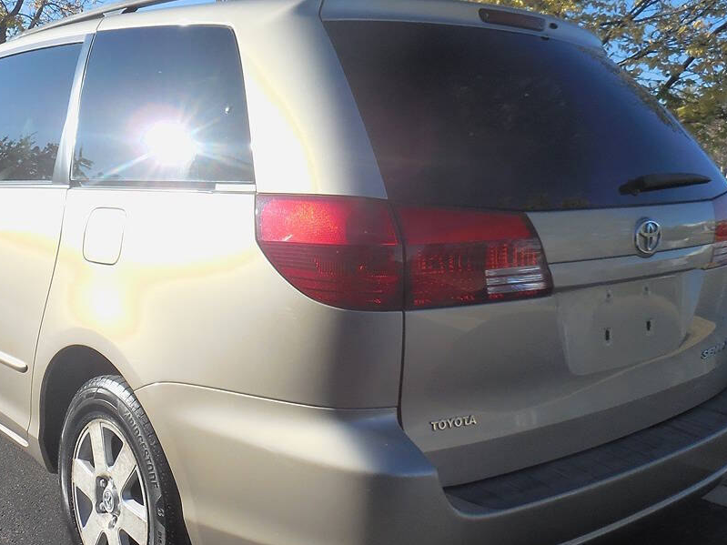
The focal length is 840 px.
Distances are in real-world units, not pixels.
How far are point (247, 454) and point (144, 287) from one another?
1.89 ft

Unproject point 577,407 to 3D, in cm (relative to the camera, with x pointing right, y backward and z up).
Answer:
(54, -224, -34)

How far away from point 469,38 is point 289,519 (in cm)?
138

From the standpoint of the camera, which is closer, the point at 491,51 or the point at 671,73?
the point at 491,51

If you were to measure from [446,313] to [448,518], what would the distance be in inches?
17.8

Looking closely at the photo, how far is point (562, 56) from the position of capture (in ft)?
8.56

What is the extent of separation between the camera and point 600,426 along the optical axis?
2.31m

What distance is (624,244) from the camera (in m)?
2.29

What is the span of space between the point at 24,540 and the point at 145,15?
1.95 meters

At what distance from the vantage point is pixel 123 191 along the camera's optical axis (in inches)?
98.3

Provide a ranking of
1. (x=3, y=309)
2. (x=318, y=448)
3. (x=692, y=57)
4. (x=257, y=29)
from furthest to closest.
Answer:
(x=692, y=57), (x=3, y=309), (x=257, y=29), (x=318, y=448)

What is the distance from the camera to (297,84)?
2106mm

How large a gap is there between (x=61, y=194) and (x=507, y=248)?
1552mm

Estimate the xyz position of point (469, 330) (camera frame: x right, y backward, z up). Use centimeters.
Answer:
(24, -201, -13)

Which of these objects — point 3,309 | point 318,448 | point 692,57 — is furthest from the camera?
point 692,57

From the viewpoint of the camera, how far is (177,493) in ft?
7.39

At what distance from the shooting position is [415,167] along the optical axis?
203cm

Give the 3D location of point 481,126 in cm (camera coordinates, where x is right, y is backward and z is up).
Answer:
(30, -218, 38)

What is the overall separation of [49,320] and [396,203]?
1318mm

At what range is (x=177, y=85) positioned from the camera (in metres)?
2.51

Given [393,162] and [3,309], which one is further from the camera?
[3,309]

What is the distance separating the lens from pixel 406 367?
1.94m
